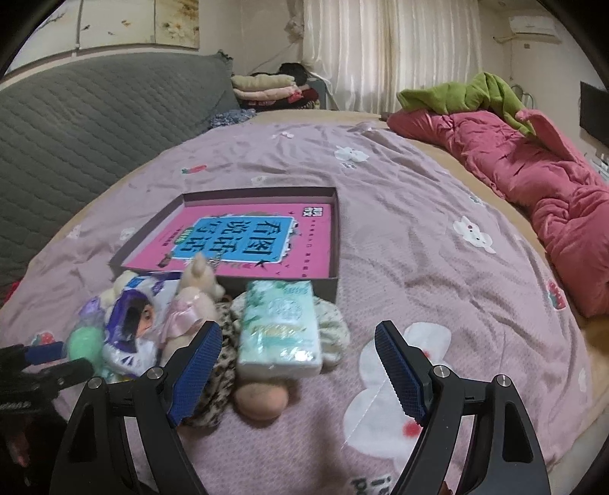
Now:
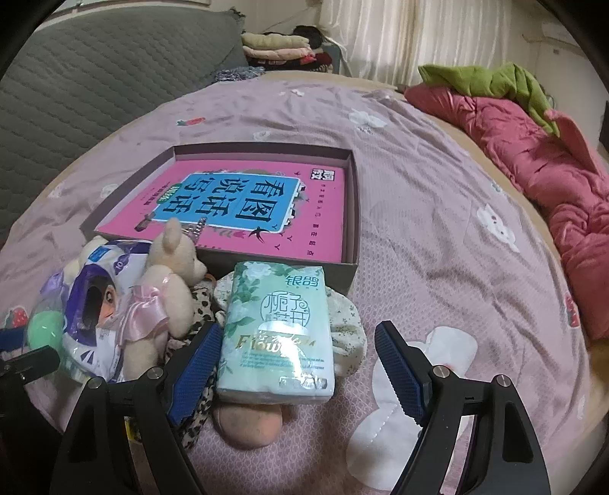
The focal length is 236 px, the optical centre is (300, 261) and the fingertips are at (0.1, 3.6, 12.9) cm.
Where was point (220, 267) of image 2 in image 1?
[234, 290]
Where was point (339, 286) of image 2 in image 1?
[326, 296]
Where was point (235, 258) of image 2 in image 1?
[245, 281]
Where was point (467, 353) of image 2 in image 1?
[442, 340]
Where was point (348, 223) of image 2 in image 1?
[334, 249]
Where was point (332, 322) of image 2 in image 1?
[319, 319]
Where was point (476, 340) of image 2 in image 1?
[450, 329]
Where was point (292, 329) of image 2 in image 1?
[289, 321]
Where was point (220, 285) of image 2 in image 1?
[235, 302]
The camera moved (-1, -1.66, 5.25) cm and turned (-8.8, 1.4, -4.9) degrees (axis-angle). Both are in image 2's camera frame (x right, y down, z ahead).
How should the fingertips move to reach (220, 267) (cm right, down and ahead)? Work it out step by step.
Same point in image 1: (234, 290)
Lens distortion: small
With the camera's turn undone = (234, 290) rotated by (8.8, -1.4, 4.9) degrees = (227, 248)
Parallax in y = 248 - 267 = -19 px
Pixels from centre = 248 - 261 = -13 px
Depth = (focal length * move down - pixels from centre * move ahead) / parallax = (236 * (-1.66) - (-13) * 5.25) / (-19) = (-391.76 - (-68.25)) / (-19) = -323.51 / (-19) = 17.0 cm
Right of the camera ≈ -6.0 cm
Down from the camera ≈ 0.5 cm
Offset = (right, down, depth) - fingertips = (-6.0, 0.5, 17.0) - (0.1, 3.6, 12.9) = (-6.1, -3.1, 4.1) cm
Is that point where the fingertips would close? no
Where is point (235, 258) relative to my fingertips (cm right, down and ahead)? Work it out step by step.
Same point in image 1: (245, 281)
Lens distortion: small
With the camera's turn undone = (245, 281) rotated by (8.8, -1.4, 4.9) degrees = (239, 240)
Parallax in y = 240 - 258 = -18 px
Pixels from centre = 240 - 261 = -21 px
Depth = (focal length * move down - pixels from centre * move ahead) / parallax = (236 * (-1.66) - (-21) * 5.25) / (-18) = (-391.76 - (-110.25)) / (-18) = -281.51 / (-18) = 15.6 cm
Right of the camera ≈ -4.5 cm
Down from the camera ≈ -0.2 cm
Offset = (right, down, depth) - fingertips = (-4.5, -0.2, 15.6) - (0.1, 3.6, 12.9) = (-4.6, -3.8, 2.7) cm
Is that point where the fingertips would close? no
